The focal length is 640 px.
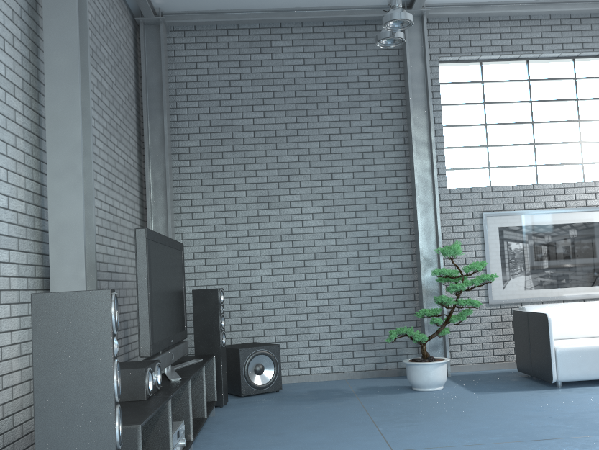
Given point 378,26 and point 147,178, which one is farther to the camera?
point 378,26

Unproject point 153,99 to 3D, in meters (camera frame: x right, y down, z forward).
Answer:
(-1.53, -1.32, 6.81)

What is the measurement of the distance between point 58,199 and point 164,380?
1245 mm

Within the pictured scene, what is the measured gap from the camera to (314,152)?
702 centimetres

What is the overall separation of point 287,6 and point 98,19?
217cm

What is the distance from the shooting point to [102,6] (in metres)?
5.66

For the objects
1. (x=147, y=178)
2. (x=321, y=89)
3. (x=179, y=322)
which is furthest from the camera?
(x=321, y=89)

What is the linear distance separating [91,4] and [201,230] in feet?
8.28

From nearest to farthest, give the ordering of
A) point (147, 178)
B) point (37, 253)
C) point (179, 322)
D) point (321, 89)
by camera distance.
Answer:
point (37, 253), point (179, 322), point (147, 178), point (321, 89)

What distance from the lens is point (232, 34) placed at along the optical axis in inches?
281

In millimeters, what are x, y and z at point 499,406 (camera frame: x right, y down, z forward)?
(1561, 1415, 4894)

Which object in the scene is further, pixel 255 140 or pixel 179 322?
pixel 255 140

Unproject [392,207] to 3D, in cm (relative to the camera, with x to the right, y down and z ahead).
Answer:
(103, -20, 698)

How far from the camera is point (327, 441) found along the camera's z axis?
4128 mm

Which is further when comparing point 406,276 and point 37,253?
point 406,276

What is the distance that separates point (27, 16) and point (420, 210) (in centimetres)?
422

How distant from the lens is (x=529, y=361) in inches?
235

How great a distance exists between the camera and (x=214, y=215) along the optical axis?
22.7 feet

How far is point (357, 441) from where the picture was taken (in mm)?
4099

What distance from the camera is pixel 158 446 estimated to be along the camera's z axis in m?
3.24

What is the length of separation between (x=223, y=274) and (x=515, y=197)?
3.33 meters

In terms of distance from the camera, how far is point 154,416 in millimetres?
3257

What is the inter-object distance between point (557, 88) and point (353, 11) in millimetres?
2553
